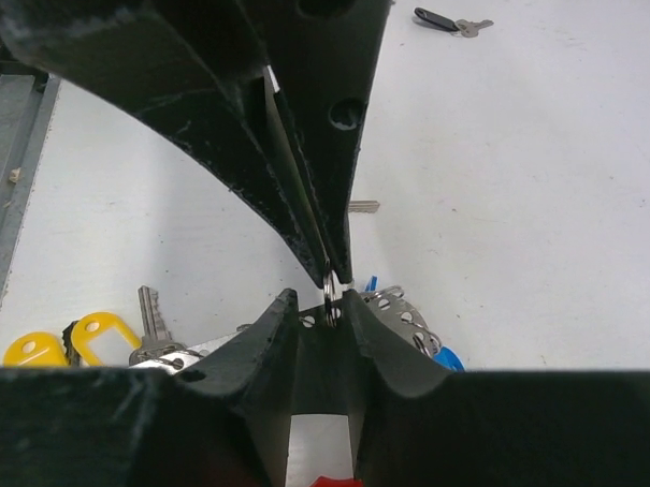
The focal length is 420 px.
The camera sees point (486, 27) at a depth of 0.43 metres.
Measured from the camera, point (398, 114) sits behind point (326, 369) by 0.17 metres.
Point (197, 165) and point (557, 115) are 0.30 metres apart.
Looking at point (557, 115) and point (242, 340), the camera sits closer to point (242, 340).
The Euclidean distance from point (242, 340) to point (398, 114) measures 0.27 metres.
